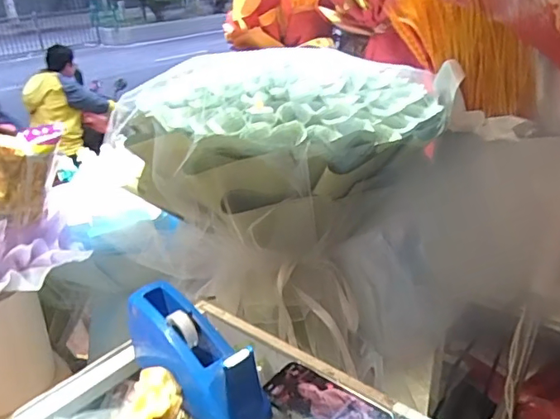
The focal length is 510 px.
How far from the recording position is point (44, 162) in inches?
33.82

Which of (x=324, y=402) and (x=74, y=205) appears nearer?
(x=324, y=402)

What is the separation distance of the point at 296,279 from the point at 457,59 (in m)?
0.396

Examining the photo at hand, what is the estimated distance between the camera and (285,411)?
0.580 m

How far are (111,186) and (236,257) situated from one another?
2.961 feet

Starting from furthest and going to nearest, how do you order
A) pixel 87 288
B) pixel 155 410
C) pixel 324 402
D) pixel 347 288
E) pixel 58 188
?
pixel 58 188
pixel 87 288
pixel 347 288
pixel 324 402
pixel 155 410

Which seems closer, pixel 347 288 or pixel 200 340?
pixel 200 340

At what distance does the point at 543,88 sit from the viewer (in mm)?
690

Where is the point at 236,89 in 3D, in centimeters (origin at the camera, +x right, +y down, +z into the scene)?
(-6.1, -16.9, 73.1)

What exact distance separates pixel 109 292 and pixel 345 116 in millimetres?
697

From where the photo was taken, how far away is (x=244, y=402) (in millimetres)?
553

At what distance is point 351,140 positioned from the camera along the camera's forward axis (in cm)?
63.0

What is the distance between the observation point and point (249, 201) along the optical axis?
0.669m

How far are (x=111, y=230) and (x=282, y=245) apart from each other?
401 mm

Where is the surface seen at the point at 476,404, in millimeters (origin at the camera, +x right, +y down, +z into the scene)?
(390, 391, 1034)

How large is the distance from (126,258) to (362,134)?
620 mm

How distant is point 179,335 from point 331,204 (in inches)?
10.19

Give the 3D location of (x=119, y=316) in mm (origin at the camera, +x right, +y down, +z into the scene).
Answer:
(-375, 251, 1169)

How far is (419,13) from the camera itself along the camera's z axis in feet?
2.486

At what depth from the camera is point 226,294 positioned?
0.885 metres

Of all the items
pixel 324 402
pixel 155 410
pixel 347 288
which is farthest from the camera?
pixel 347 288

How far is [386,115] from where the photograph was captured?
71.8cm

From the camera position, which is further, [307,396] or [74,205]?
[74,205]
